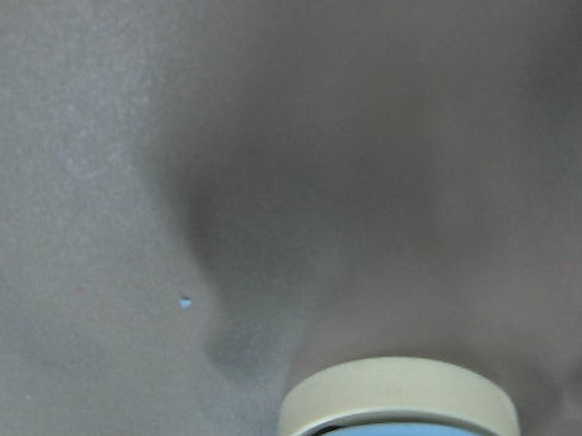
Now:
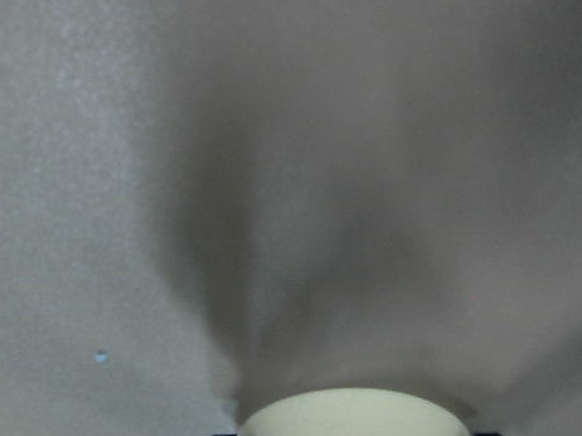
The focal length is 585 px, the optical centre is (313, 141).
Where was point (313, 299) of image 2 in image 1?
[402, 257]
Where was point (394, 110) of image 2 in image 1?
[520, 64]
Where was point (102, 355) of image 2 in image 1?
[187, 301]
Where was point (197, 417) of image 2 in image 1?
[264, 375]
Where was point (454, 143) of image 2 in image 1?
[572, 102]
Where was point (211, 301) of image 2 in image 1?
[301, 252]
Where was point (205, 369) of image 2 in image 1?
[283, 324]
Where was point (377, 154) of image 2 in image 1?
[494, 109]
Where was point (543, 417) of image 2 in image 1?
out of view
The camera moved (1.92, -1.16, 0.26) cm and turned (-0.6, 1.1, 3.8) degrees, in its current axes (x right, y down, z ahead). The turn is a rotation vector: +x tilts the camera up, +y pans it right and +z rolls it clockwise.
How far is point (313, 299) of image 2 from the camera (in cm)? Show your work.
Same point in image 1: (402, 257)
Lens distortion: small
Corrected for the turn = (402, 257) rotated by (0.6, -1.1, -3.8) degrees = (398, 245)
Disparity in x = 398 - 313 = 85 px
Pixels from centre = 398 - 313 = 85 px
Depth = (focal length * move right - pixels from centre * move ahead) / disparity = (585 * 1.92 - 85 * 0.26) / 85 = (1123.2 - 22.1) / 85 = 1101.1 / 85 = 13.0 cm
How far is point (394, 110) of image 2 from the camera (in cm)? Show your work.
Same point in image 1: (520, 64)
Lens distortion: small
Corrected for the turn = (520, 64) rotated by (0.6, -1.1, -3.8) degrees = (502, 45)
Disparity in x = 502 - 394 = 108 px
Pixels from centre = 502 - 313 = 189 px
Depth = (focal length * move right - pixels from centre * move ahead) / disparity = (585 * 1.92 - 189 * 0.26) / 108 = (1123.2 - 49.14) / 108 = 1074.06 / 108 = 9.9 cm
